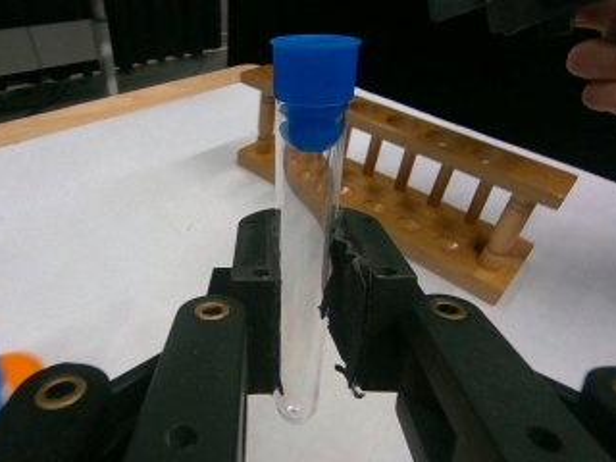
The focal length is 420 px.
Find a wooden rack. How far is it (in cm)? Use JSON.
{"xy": [474, 253], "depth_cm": 29.1}
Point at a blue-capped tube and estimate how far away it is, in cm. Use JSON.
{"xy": [314, 58], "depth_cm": 6.5}
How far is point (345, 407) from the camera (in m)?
0.211
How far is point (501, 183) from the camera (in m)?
0.237
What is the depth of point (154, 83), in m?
2.183
